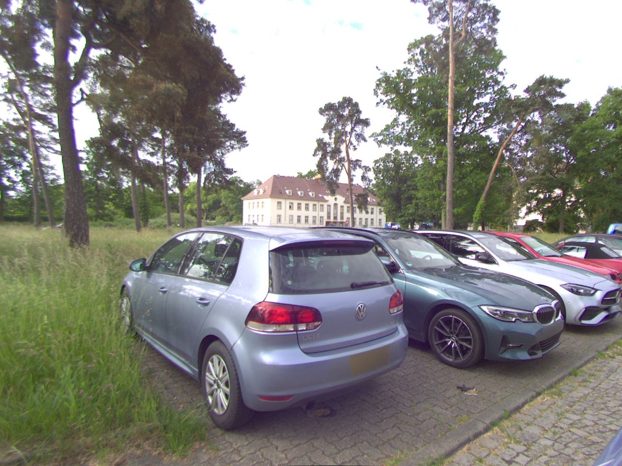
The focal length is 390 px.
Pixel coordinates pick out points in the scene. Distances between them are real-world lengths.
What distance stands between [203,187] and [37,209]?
17.0 m

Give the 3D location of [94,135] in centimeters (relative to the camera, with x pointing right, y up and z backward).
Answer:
(-573, 249, -1051)

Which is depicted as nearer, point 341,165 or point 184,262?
point 184,262

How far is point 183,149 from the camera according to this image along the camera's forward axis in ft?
26.2

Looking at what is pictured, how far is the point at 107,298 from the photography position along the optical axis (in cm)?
561

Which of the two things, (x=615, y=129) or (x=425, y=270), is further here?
(x=615, y=129)

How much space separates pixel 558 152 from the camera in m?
53.6

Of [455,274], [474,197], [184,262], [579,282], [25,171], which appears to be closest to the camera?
[184,262]

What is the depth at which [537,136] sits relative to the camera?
43808 millimetres

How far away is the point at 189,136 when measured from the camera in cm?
797

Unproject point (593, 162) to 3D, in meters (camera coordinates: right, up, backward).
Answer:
(39.49, 9.45, -51.92)

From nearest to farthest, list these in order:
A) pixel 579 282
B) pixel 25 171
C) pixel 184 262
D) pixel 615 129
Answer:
pixel 184 262
pixel 579 282
pixel 615 129
pixel 25 171

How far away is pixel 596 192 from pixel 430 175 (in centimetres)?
2401

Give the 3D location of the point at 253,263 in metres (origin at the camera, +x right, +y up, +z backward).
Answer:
(-0.43, -0.22, -2.94)

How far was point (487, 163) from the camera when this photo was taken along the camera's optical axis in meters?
51.7

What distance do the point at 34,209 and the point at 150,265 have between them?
4470cm

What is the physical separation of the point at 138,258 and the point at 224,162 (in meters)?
47.1

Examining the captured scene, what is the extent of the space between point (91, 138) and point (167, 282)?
24.2 feet

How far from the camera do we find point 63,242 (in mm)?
11929

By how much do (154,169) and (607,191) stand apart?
62559 mm

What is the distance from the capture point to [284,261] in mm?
2954

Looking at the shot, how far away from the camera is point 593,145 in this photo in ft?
196

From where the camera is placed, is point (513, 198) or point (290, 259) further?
point (513, 198)
